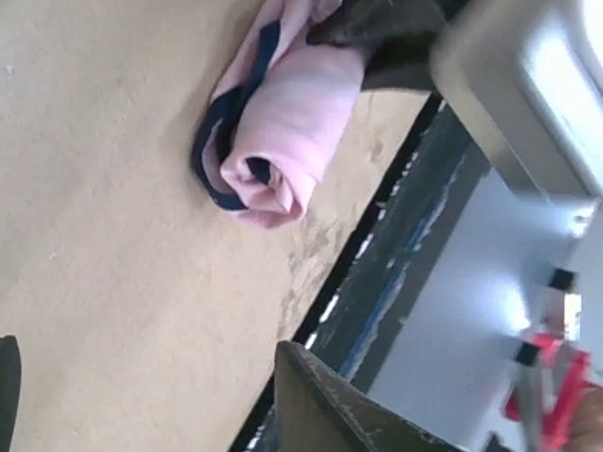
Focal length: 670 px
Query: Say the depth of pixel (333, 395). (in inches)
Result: about 4.2 in
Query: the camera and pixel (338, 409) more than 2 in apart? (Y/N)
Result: Y
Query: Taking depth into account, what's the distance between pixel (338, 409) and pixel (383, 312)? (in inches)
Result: about 14.5 in
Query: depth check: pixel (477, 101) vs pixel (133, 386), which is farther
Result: pixel (133, 386)
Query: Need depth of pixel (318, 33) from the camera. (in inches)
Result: about 10.6 in
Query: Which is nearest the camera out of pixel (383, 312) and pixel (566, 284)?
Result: pixel (383, 312)
